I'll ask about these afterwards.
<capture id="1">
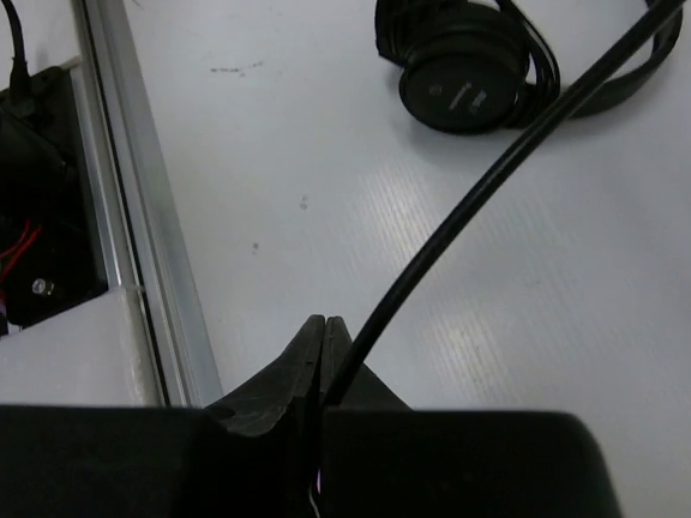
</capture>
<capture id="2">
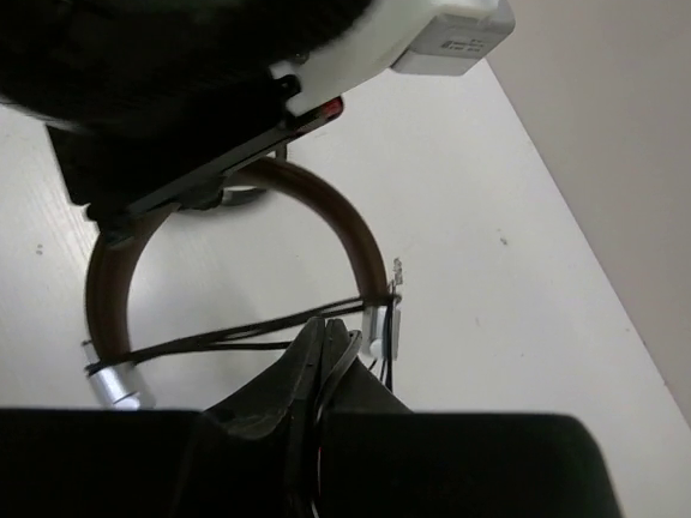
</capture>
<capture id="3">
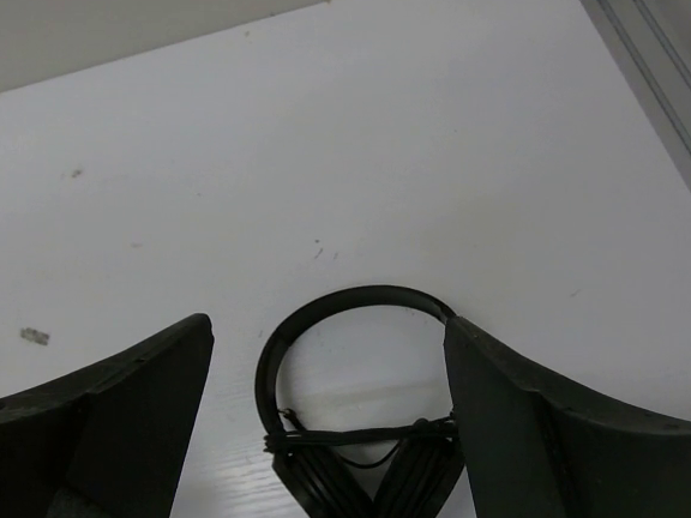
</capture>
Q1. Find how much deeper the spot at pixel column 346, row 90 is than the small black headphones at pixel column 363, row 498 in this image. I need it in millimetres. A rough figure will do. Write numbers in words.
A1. one hundred eighty-seven millimetres

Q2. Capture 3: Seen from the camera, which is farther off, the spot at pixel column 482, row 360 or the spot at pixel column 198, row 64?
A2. the spot at pixel column 198, row 64

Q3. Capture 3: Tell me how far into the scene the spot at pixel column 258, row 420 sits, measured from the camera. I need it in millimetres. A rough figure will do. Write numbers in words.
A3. three hundred forty-two millimetres

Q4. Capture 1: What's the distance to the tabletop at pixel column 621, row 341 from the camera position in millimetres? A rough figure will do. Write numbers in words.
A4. two hundred thirty-two millimetres

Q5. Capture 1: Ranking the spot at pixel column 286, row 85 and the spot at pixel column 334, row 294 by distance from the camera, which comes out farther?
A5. the spot at pixel column 286, row 85

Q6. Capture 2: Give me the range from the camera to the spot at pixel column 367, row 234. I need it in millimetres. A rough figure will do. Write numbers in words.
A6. two hundred thirty-six millimetres

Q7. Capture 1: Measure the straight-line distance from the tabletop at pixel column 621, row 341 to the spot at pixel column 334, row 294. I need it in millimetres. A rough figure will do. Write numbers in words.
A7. one hundred fifty-one millimetres

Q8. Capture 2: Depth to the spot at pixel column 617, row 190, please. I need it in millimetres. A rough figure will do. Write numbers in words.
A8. five hundred ninety-eight millimetres

